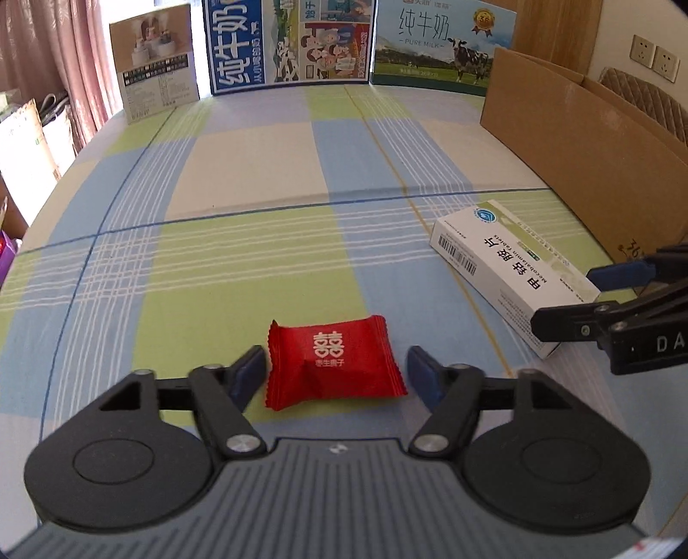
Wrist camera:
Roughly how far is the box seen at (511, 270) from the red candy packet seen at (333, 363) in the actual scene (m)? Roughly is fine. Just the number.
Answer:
0.13
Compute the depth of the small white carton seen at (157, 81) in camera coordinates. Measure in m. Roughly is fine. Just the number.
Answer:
0.38
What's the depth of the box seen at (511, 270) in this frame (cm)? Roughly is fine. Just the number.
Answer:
18
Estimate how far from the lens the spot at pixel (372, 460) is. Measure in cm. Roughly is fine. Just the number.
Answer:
5
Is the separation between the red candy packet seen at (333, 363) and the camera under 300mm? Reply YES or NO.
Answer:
YES
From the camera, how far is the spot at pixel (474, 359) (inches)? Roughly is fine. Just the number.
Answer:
7
